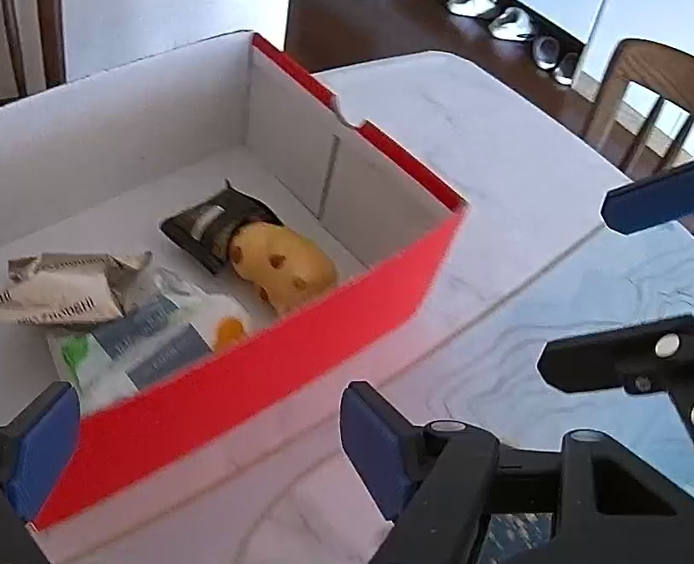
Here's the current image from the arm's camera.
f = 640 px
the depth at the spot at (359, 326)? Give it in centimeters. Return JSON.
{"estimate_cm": 37.0}
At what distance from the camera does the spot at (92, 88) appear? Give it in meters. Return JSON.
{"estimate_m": 0.371}
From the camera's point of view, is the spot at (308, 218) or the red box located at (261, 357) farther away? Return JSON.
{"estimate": "spot at (308, 218)"}
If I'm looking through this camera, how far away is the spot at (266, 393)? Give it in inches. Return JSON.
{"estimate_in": 13.8}
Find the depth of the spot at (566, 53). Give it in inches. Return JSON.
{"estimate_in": 87.2}
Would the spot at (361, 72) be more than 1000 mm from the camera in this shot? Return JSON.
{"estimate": false}
